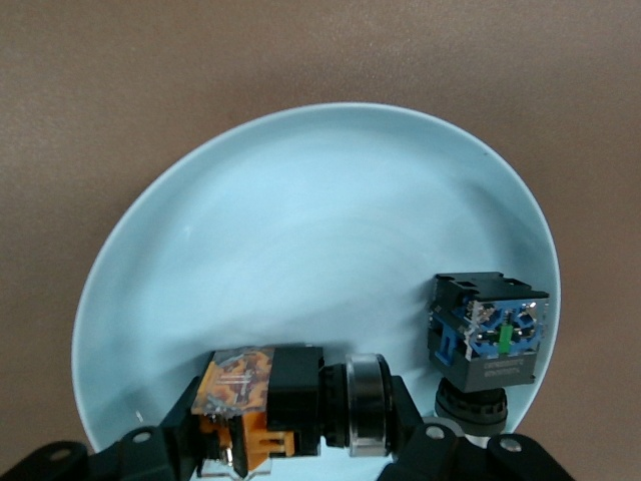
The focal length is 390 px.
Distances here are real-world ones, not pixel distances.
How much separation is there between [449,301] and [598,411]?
0.140 meters

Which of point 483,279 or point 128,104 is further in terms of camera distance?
point 483,279

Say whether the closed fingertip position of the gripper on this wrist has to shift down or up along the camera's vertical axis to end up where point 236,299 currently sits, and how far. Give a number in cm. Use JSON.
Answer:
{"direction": "up", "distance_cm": 4.2}

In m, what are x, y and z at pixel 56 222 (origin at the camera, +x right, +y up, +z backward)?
(-0.089, 0.007, -0.128)

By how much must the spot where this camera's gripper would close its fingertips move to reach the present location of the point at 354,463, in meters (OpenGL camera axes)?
(0.024, -0.039, -0.015)

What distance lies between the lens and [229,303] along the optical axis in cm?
14.6

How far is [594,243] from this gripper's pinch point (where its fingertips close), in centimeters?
15.2

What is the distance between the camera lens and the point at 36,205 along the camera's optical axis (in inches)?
4.94

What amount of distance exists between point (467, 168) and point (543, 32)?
61 millimetres

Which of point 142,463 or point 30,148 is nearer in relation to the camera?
point 142,463

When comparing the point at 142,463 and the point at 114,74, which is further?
the point at 114,74

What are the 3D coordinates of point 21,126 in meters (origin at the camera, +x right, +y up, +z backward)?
(-0.093, 0.036, -0.119)

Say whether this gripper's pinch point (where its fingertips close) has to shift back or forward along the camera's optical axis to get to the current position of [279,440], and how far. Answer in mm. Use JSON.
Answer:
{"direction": "back", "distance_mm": 42}

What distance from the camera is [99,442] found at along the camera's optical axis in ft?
0.430

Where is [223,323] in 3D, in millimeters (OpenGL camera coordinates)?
(-38, -30, -148)

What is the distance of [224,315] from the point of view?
147mm

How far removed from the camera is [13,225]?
126mm

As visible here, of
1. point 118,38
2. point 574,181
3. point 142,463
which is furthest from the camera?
point 574,181

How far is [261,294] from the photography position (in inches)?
5.85

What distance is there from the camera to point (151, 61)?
0.399ft

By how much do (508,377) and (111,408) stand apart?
146 mm

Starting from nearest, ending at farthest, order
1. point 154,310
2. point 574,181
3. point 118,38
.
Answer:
point 118,38
point 154,310
point 574,181

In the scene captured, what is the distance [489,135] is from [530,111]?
0.020 metres

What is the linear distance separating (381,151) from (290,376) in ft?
0.278

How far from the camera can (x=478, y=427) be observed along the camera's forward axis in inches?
5.98

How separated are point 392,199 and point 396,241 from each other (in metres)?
0.017

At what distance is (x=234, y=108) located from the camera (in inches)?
5.14
